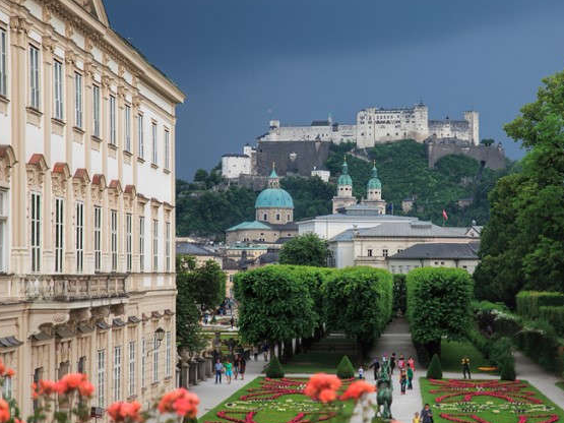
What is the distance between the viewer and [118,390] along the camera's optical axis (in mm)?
37337

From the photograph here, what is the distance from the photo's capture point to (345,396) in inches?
422

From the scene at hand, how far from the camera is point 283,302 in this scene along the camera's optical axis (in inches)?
2669

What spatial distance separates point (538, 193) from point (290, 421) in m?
21.1

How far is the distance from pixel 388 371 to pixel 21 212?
20488 millimetres

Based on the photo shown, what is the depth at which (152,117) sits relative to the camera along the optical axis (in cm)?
4348

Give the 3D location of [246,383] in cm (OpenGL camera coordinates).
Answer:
(-168, -816, -5786)

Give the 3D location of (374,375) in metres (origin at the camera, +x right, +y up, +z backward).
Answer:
(4.62, -8.20, -60.78)

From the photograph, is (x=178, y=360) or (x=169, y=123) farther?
(x=178, y=360)

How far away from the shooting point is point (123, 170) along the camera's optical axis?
38.2 meters

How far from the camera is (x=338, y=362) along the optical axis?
234 ft

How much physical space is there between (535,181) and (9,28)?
1413 inches

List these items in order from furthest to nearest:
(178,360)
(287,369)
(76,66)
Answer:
(287,369) → (178,360) → (76,66)

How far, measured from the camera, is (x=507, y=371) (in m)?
56.2

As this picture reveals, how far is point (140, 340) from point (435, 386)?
1888cm

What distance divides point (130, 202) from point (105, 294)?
746cm

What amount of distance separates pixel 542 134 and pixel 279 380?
17134 millimetres

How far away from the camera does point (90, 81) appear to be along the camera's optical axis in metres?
33.8

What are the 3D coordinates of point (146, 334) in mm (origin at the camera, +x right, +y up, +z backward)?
(-4608, -4179, -41826)

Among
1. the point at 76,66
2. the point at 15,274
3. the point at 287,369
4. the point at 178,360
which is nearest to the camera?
the point at 15,274

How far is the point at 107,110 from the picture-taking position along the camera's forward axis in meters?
35.9

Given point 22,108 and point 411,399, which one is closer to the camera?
point 22,108

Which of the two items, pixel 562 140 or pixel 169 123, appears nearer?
pixel 169 123
